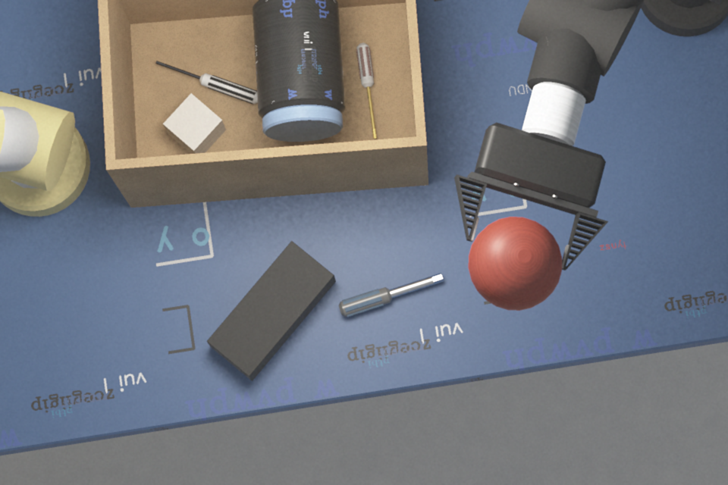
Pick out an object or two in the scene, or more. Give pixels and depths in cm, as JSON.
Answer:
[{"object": "block", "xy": [271, 311], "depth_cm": 225.8}]

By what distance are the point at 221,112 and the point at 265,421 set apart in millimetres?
910

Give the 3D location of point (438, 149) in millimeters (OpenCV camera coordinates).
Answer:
(75, -93, 2321)

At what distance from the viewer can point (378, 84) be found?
91.86 inches

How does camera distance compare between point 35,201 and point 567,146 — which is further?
point 35,201

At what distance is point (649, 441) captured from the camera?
3.136 m

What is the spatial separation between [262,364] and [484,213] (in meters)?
0.269

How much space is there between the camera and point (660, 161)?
7.578 feet

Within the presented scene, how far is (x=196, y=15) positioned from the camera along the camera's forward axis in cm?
234.2

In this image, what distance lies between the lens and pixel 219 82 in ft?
7.631

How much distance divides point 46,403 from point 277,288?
25.7 centimetres

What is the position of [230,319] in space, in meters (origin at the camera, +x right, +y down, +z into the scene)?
(-0.131, 0.075, 2.258)

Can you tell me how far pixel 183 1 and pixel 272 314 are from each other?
1.066 ft

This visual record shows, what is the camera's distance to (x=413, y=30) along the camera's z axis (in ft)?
7.118

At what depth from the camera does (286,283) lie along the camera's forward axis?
226.3 cm

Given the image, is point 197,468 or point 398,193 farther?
point 197,468

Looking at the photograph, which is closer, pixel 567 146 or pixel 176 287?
pixel 567 146

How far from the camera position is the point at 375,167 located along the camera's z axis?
2.220 m
